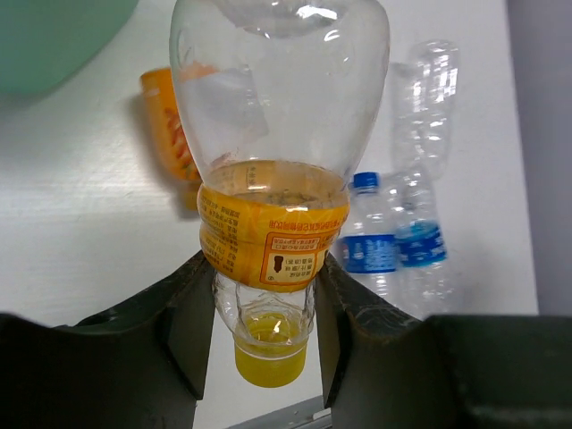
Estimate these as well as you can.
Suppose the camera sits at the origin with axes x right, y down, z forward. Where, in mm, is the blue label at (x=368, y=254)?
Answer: (96, 39, 377)
